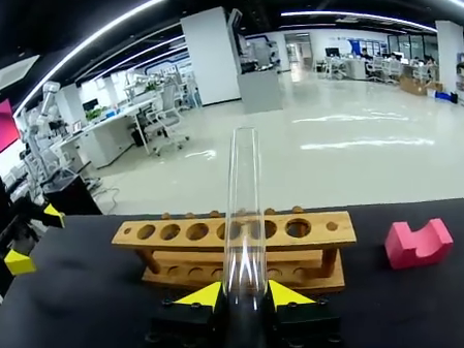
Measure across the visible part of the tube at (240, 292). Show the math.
Physical size ≈ 2.0 cm
Opposite edges: (223, 292), (265, 292)
Apparent size = 265 − 223 = 42 px
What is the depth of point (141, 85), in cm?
357.9
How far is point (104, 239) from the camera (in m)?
0.337
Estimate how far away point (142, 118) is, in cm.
295.6
